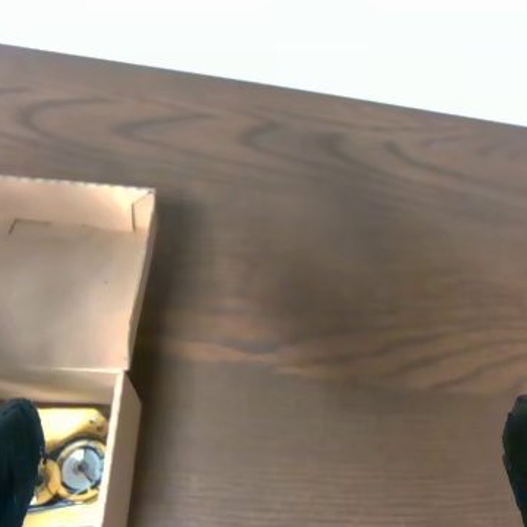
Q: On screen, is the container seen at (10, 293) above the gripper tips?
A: yes
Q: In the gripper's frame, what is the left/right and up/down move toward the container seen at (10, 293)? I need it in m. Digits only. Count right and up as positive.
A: (-0.183, -0.087)
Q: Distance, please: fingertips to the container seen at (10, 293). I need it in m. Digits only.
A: 0.298
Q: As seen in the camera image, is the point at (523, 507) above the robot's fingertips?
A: no
